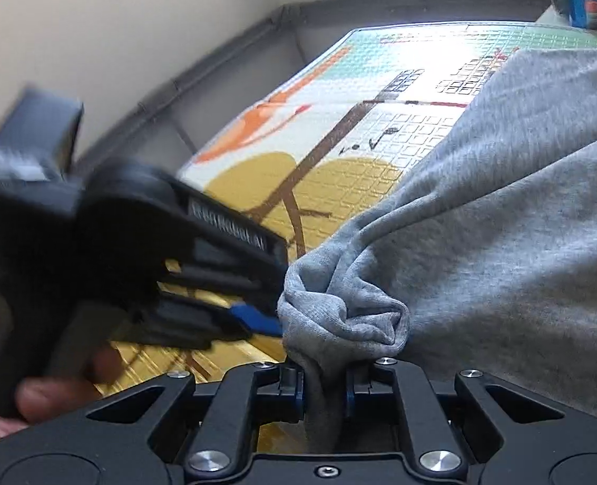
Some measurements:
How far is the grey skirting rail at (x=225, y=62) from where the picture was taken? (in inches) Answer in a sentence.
The camera is 57.4 in from the grey skirting rail at (x=225, y=62).
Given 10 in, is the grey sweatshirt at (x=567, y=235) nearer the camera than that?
Yes.
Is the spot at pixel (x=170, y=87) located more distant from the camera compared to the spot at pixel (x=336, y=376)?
Yes.
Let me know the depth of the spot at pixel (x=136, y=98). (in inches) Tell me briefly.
About 49.3 in.
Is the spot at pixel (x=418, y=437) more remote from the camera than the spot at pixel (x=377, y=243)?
No.
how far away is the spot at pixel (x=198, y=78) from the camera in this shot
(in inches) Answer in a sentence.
The spot at pixel (x=198, y=78) sits about 54.9 in away.
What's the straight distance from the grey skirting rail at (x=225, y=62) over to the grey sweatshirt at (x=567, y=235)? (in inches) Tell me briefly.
Straight line: 61.4 in.
